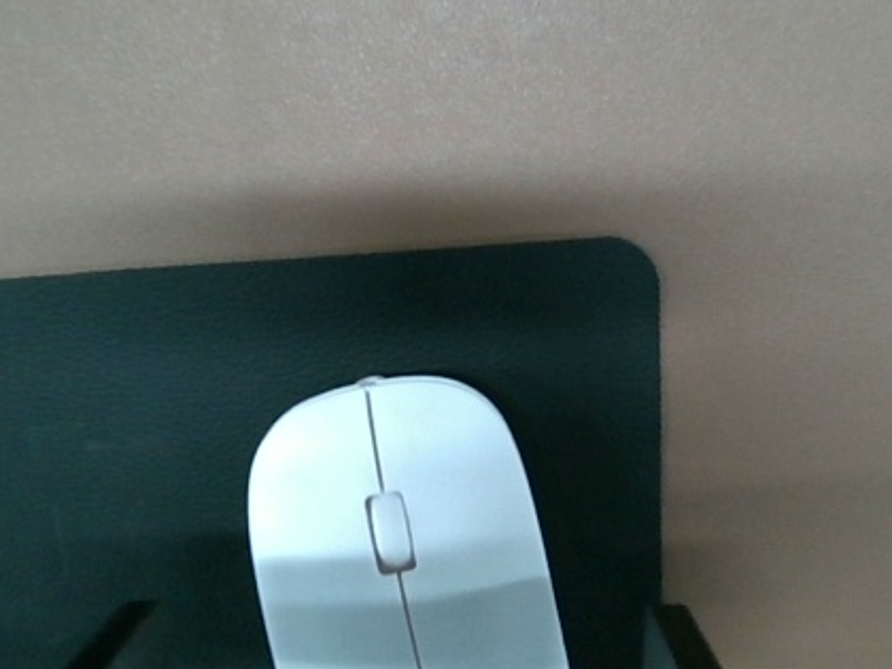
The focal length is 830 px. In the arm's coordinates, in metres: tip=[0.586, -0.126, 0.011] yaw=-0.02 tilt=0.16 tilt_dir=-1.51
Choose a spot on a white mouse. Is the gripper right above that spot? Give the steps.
White mouse: pixel (410, 602)
Where the gripper would land: (407, 624)
Error right in the image ≈ 0.001 m
Error up in the image ≈ 0.005 m
Image right, in the arm's axes = (cos(yaw), sin(yaw)) = (cos(-0.02), sin(-0.02)) = (1.000, -0.020)
Image up, in the arm's axes = (-sin(yaw), cos(yaw)) = (0.020, 1.000)
Move = error right × image right + error up × image up = 0.001 × (1.000, -0.020) + 0.005 × (0.020, 1.000) = (0.001, 0.005) m
Goal = tip + move = (0.586, -0.126) + (0.001, 0.005) = (0.587, -0.121) m
Distance to move = √(0.001² + 0.005²) = 0.005 m
Lined up (within 0.02 m)? 0.005 < 0.02, so yes
